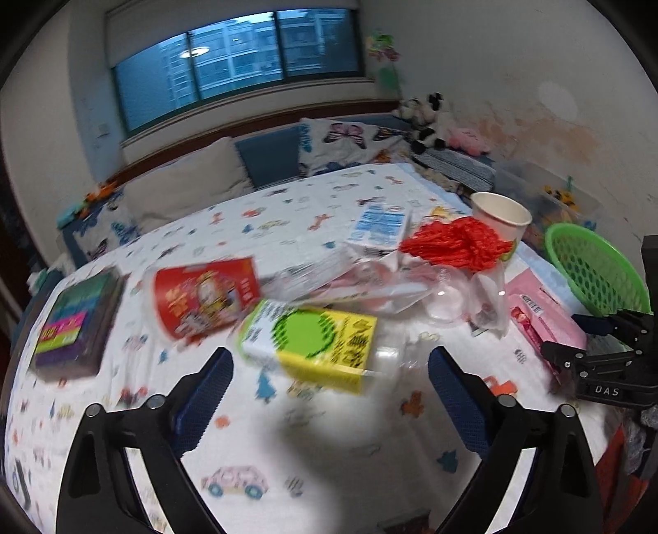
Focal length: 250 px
point x=415, y=454 vs point x=220, y=107 closest: point x=415, y=454
the bottle at x=309, y=343 distance from lens (inches): 7.0
measured distance point x=267, y=486 to the bottle at x=309, y=343 (inches): 4.6
point x=289, y=208 range from camera (inches): 17.6
